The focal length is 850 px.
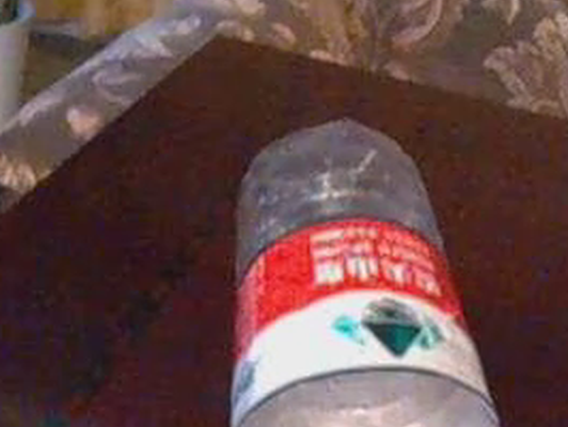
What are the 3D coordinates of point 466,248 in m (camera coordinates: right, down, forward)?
(0.076, 0.015, 0.345)

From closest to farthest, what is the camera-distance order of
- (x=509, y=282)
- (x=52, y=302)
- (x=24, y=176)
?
(x=52, y=302)
(x=509, y=282)
(x=24, y=176)

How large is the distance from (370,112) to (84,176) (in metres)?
0.16

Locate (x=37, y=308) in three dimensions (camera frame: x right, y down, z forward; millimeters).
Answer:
(-84, 33, 288)

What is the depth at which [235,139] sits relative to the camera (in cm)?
40.4

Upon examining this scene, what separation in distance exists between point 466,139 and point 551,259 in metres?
0.10

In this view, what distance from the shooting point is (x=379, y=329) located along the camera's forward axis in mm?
197

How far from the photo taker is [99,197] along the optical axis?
0.35m

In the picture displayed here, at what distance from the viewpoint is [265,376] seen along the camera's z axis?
0.20m

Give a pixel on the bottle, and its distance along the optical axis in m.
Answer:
(351,340), 0.195 m

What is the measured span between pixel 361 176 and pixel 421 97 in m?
0.23

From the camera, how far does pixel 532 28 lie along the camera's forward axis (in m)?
1.31

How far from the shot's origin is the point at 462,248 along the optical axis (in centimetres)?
34.5

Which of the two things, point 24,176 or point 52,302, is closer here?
point 52,302

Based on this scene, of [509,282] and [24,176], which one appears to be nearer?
[509,282]

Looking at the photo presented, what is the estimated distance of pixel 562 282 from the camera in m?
0.33

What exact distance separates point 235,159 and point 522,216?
13.2 cm

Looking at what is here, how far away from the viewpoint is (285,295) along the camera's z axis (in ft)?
0.70
